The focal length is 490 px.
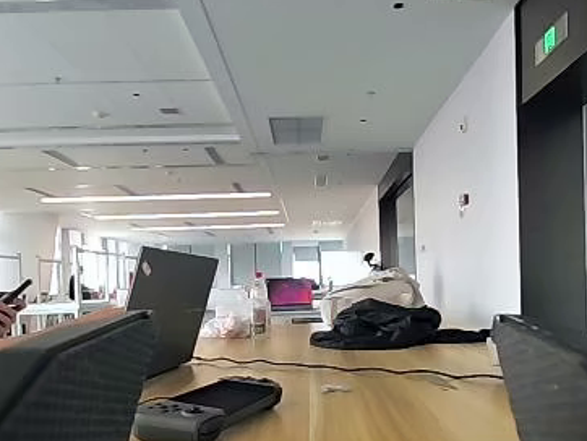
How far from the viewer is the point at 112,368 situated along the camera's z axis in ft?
0.26

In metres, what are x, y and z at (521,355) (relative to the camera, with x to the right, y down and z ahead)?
(0.039, 0.023, 0.079)

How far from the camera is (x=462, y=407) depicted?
0.57 m

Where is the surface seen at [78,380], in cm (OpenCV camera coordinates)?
(-3.1, 2.3, 7.0)

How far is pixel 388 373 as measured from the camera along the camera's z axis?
80.2cm

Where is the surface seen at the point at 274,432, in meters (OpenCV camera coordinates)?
(-0.022, 0.233, 0.516)

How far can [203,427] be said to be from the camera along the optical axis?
473mm

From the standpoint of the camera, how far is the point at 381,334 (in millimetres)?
1212

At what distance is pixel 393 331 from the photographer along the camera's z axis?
3.958 ft

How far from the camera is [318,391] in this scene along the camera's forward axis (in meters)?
0.70

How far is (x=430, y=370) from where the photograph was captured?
791mm

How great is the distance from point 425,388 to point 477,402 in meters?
0.11

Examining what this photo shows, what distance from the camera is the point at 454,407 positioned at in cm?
56.9
